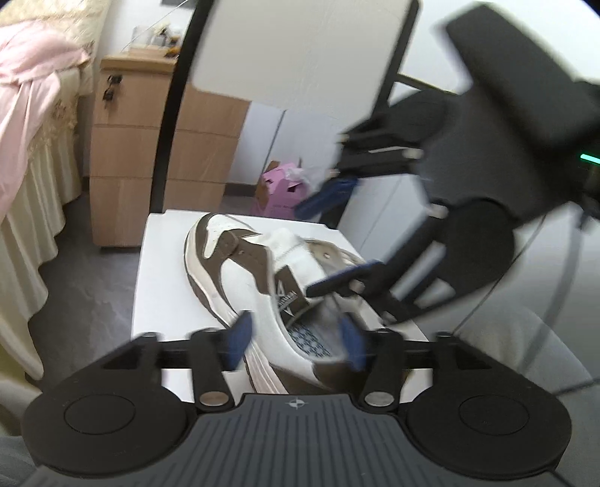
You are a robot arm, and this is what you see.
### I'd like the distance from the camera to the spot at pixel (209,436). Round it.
approx. 4cm

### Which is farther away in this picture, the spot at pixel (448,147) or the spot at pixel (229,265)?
the spot at pixel (229,265)

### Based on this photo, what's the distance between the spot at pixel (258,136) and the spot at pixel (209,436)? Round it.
approx. 128cm

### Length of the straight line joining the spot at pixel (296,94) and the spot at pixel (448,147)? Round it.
approx. 30cm

